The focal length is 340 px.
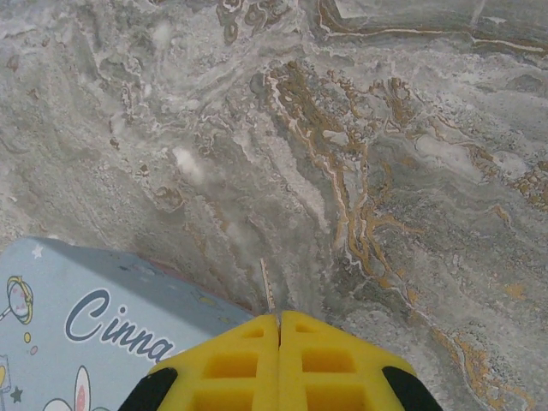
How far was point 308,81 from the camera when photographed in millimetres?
214

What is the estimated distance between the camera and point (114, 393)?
127 millimetres

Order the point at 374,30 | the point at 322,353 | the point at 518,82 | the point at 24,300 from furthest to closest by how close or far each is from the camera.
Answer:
the point at 374,30, the point at 518,82, the point at 24,300, the point at 322,353

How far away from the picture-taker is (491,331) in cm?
16.3

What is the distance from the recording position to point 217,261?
20.3 cm

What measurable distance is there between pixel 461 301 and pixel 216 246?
0.14 m

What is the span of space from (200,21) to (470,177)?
211 millimetres

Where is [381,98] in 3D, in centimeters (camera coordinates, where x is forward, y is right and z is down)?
(20.0, 6.4, -6.4)

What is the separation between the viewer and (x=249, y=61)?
0.23 m

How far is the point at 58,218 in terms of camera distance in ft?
0.78

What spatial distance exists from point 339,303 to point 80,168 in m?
0.20

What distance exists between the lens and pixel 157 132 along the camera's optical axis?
0.23m

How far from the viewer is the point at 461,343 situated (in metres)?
0.16

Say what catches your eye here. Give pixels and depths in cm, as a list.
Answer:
- thin key (267, 285): 19.3 cm

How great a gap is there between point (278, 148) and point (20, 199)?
201mm

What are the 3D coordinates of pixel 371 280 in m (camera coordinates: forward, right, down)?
(0.181, 0.052, 0.041)

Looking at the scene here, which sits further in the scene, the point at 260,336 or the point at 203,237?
the point at 203,237

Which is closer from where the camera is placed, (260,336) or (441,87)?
(260,336)
